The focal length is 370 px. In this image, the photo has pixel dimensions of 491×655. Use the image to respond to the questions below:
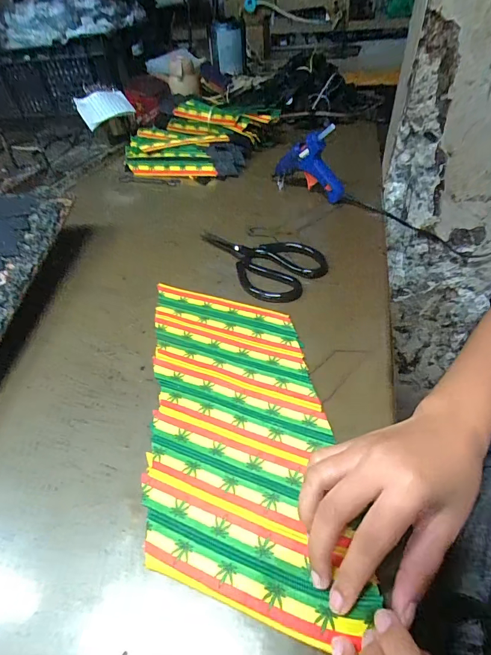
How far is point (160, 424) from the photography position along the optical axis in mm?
318

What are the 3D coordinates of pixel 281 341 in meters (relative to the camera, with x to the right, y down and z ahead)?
(0.037, 0.014, 0.382)

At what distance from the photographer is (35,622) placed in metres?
0.228

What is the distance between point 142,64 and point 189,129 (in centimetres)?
29.0

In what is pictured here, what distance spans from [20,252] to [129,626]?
0.407 m

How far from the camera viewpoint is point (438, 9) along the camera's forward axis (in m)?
0.395

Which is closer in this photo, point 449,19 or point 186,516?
point 186,516

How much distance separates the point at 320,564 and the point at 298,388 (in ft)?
0.488

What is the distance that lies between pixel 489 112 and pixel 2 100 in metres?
1.252

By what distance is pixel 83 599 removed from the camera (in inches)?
9.25

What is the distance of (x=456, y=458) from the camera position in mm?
225

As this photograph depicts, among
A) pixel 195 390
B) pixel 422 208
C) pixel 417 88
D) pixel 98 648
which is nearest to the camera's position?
pixel 98 648

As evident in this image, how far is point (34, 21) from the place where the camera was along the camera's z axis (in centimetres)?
101.8

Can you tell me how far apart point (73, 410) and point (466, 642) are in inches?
14.71

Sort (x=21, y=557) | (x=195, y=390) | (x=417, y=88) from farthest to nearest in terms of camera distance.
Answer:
(x=417, y=88), (x=195, y=390), (x=21, y=557)

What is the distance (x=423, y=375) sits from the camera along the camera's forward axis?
78.6 centimetres

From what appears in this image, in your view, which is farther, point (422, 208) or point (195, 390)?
point (422, 208)

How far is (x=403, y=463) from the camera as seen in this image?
21.9 cm

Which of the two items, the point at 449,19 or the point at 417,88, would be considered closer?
the point at 449,19

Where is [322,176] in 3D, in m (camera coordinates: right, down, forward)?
(0.122, -0.239, 0.584)

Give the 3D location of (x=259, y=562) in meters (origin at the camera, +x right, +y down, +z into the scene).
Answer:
(0.009, 0.153, 0.240)

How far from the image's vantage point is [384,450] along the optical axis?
230mm

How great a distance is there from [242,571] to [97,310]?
1.046 ft
